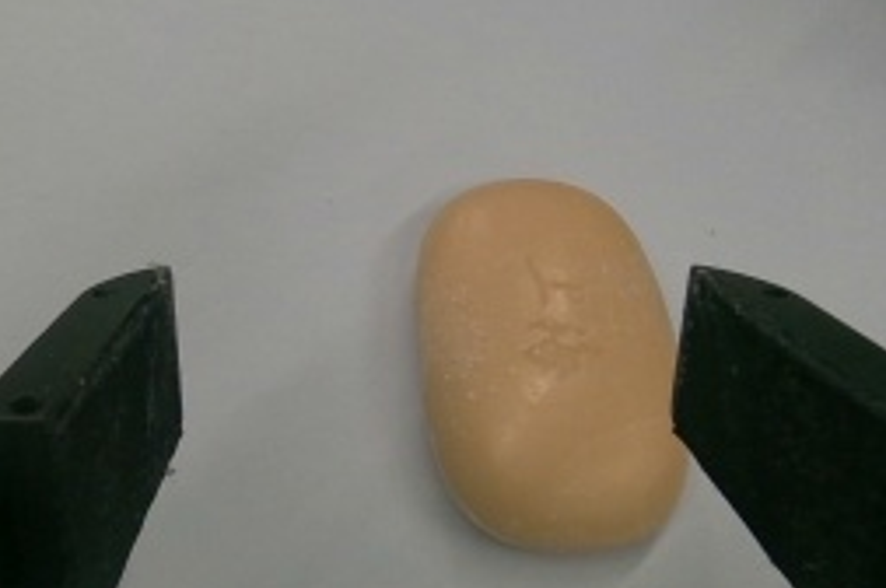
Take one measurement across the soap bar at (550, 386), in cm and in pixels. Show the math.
True size ≈ 9.0 cm
Opposite edges: (530, 178), (566, 551)
Size in the image = √((566 − 530)² + (551 − 178)²) = 375 px
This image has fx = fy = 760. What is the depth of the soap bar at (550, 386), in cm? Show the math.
Distance = focal length × true size / size in the image = 760 × 9.0 / 375 = 18.2 cm
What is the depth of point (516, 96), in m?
0.238
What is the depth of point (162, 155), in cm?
22.5
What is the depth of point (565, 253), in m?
0.178
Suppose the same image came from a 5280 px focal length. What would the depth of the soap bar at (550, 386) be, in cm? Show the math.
Distance = focal length × true size / size in the image = 5280 × 9.0 / 375 = 126.7 cm
